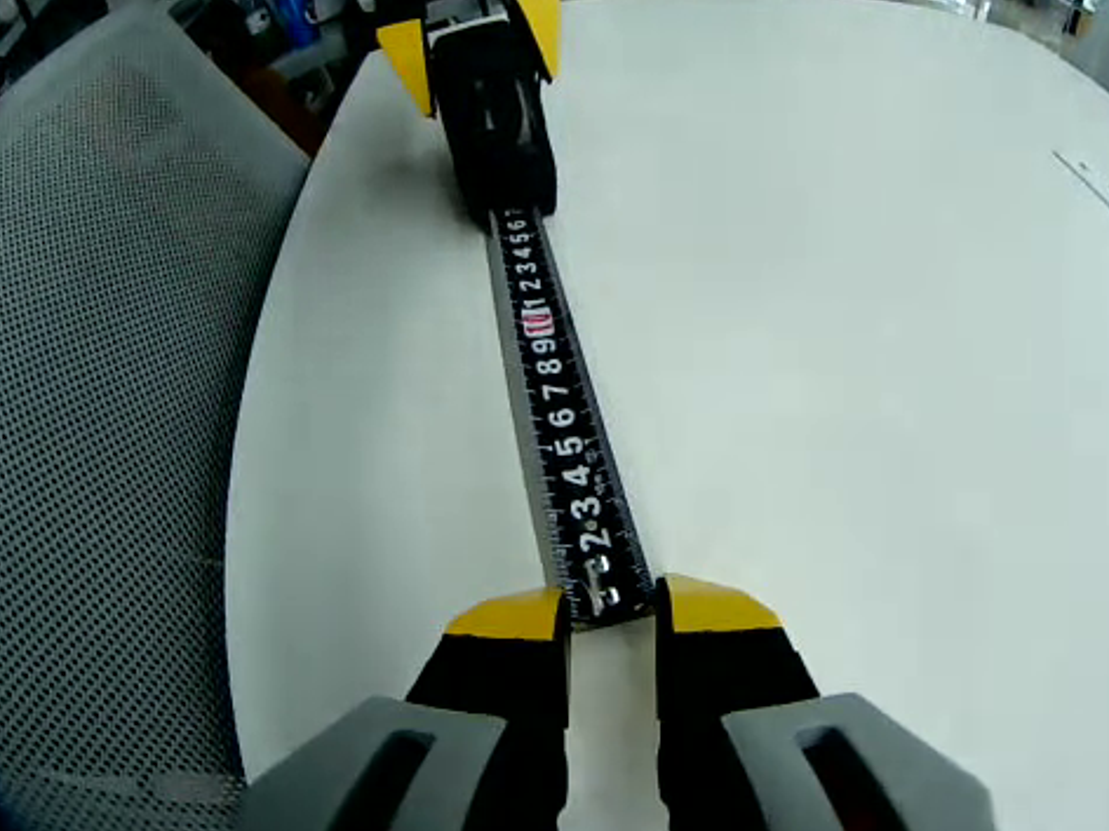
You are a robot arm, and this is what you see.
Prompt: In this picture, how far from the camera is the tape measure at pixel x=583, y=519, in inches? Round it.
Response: It's 5in away.

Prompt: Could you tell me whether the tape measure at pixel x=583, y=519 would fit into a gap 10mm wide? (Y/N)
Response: N

